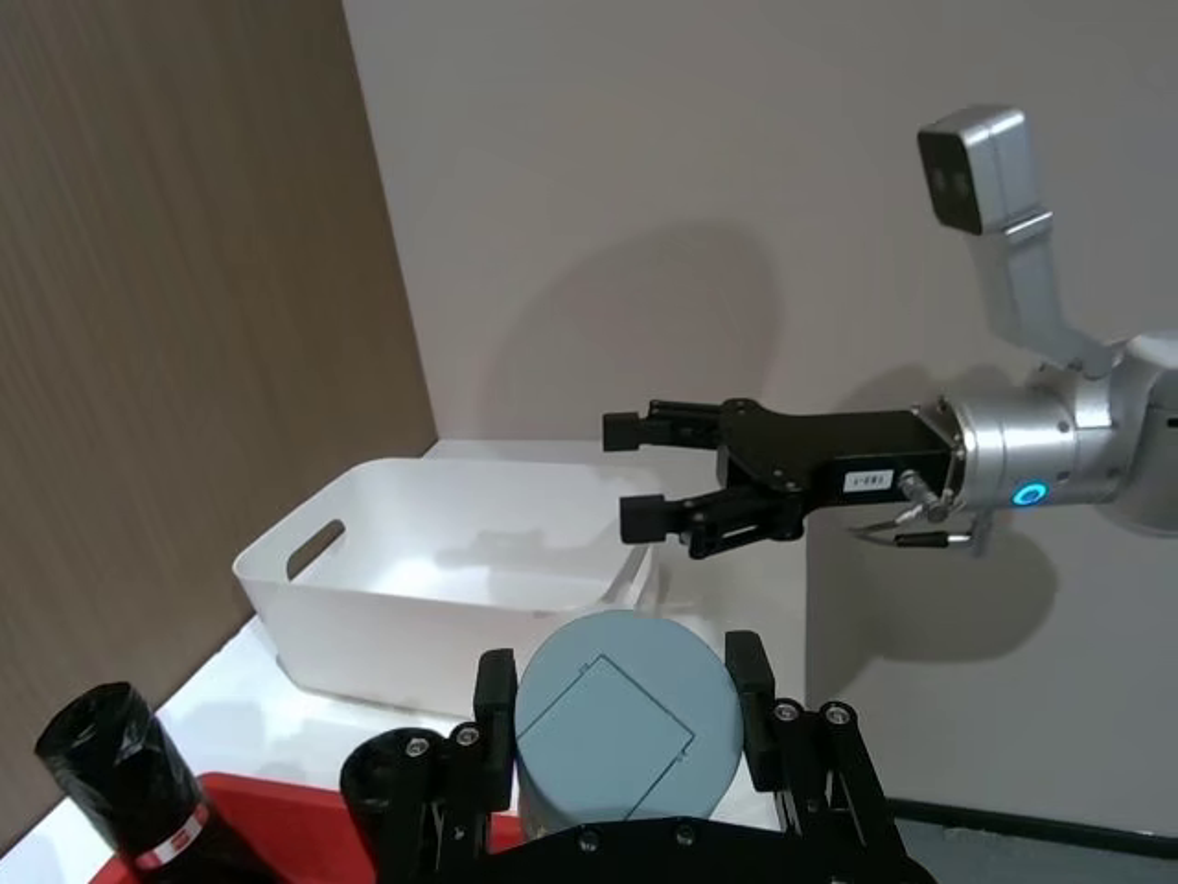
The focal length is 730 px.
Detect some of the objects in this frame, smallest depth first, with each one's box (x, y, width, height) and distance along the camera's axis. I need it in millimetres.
red tray: [92, 774, 431, 110], 396 mm
white plastic basket: [234, 459, 423, 257], 681 mm

